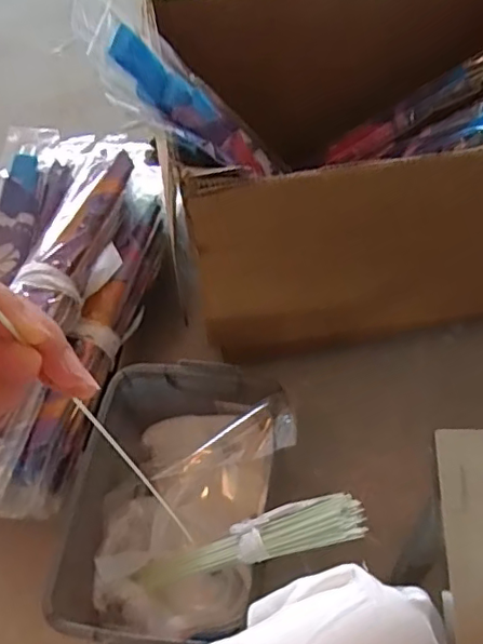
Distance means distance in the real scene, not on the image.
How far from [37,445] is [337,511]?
0.455m

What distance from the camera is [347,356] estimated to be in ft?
3.471

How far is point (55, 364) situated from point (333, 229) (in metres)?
0.655

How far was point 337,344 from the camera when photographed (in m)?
1.057

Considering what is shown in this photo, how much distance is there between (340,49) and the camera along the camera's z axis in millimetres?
1053

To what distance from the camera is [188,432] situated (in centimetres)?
94.9

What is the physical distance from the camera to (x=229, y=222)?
80.1cm

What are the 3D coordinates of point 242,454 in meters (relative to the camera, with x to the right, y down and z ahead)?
(0.002, 0.181, 0.814)

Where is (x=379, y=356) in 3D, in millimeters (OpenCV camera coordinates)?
(240, 61, 1042)

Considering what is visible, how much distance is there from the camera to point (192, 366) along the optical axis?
87.0cm

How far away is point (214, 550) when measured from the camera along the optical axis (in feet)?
2.444

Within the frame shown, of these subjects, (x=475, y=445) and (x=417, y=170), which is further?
(x=417, y=170)

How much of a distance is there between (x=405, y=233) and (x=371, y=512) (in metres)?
0.425

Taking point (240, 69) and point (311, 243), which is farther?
point (240, 69)

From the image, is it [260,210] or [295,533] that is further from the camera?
[260,210]

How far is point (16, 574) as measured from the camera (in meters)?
1.041

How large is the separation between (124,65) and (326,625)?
65.5cm

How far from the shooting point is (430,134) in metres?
1.004

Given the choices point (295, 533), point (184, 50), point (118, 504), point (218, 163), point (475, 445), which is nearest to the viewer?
point (475, 445)

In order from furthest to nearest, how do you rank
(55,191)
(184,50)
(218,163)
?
1. (55,191)
2. (184,50)
3. (218,163)

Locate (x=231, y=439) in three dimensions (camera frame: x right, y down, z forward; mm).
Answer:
(-13, 162, 829)

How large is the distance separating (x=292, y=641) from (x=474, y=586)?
0.176m

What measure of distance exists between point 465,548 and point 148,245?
77.2cm
